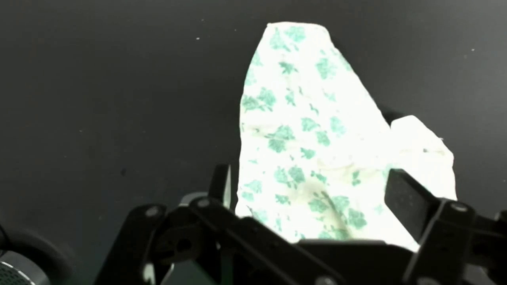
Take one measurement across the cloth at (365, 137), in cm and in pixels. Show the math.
Actual size ~ 13.8 cm
Edges: (240, 129), (442, 142)
Size in the image = sqrt((442 - 240)**2 + (142 - 129)**2) = 202 px
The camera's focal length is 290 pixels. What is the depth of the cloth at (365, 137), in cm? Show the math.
Distance = focal length * actual size / size in the image = 290 * 13.8 / 202 = 19.8 cm
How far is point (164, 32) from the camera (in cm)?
21.3
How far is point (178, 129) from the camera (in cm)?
24.5
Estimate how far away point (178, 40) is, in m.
0.213
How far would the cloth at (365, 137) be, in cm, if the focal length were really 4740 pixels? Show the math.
Distance = focal length * actual size / size in the image = 4740 * 13.8 / 202 = 323.8 cm
